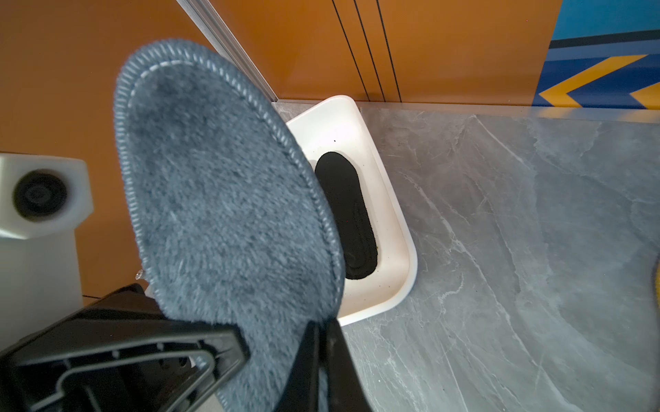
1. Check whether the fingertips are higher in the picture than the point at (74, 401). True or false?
true
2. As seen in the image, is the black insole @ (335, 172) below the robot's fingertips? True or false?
false
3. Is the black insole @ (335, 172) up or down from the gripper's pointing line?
down
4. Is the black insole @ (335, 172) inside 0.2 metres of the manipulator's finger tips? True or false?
false
